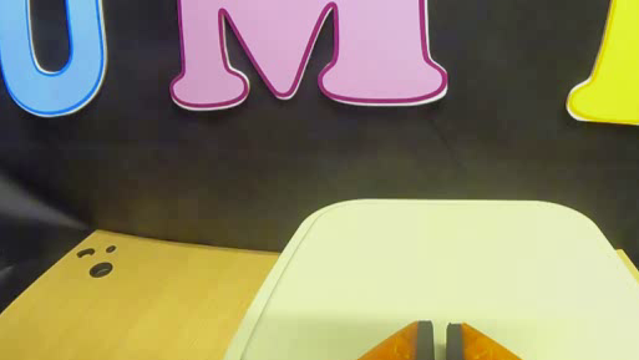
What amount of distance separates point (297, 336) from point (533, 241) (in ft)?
0.504

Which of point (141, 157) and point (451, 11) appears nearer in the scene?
point (451, 11)

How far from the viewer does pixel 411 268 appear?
211mm

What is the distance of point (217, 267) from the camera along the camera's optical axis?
2.283ft

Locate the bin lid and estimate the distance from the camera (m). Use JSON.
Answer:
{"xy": [456, 287], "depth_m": 0.191}

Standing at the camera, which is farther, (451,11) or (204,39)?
(204,39)

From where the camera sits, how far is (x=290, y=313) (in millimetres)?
187

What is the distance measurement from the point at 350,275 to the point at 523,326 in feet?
0.313

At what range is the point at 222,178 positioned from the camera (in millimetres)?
595

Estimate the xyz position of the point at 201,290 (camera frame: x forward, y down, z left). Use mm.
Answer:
(633, 206, 208)

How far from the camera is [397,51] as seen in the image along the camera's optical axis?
0.416m

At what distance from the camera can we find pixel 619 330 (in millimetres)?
132

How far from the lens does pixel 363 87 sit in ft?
1.479

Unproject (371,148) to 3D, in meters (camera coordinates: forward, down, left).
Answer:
(0.500, -0.044, -0.065)

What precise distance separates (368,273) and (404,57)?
30.2 cm

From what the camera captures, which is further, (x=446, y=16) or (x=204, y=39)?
(x=204, y=39)

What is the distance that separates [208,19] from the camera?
0.438 metres

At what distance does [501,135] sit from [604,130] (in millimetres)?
140
